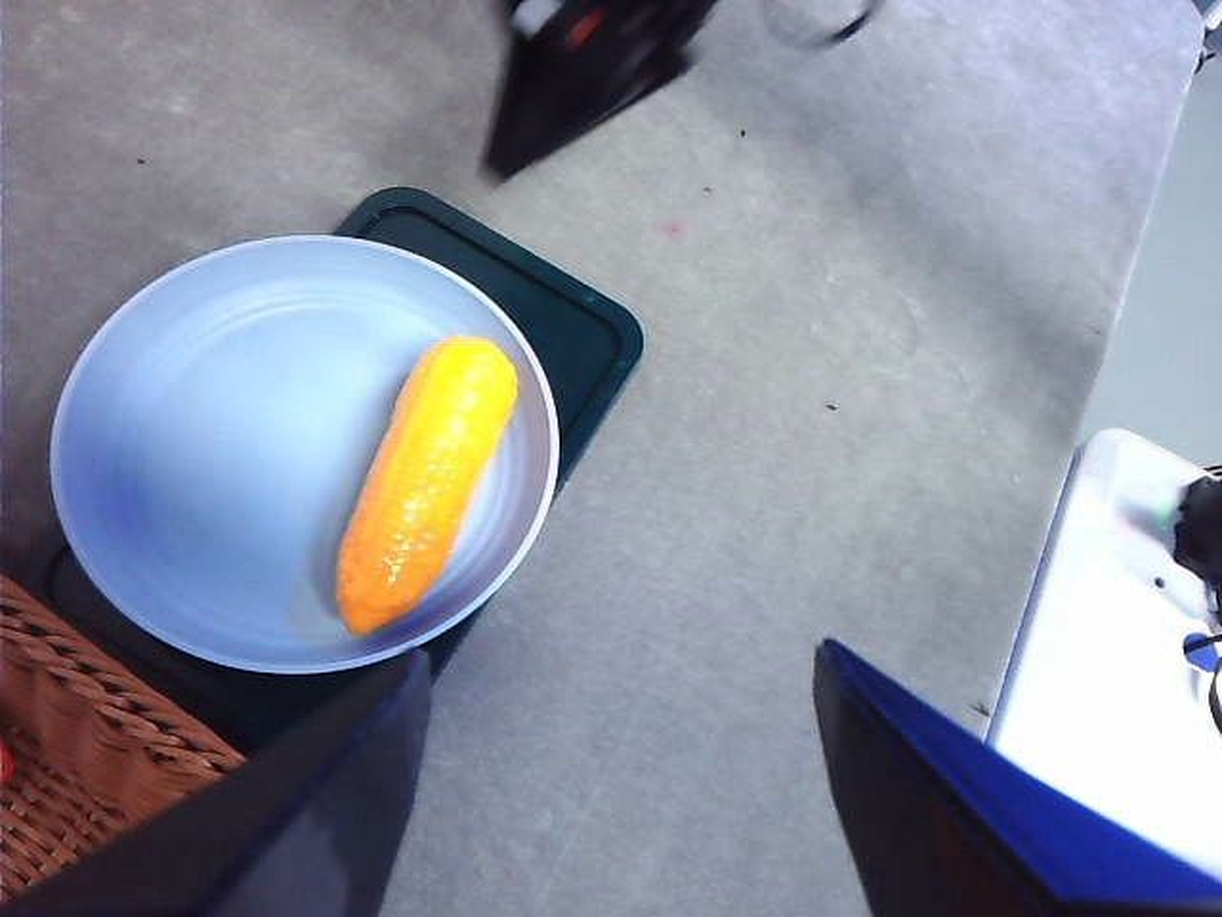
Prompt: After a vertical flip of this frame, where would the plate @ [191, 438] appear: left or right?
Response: left

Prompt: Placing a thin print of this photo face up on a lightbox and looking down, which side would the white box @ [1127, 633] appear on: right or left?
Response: right

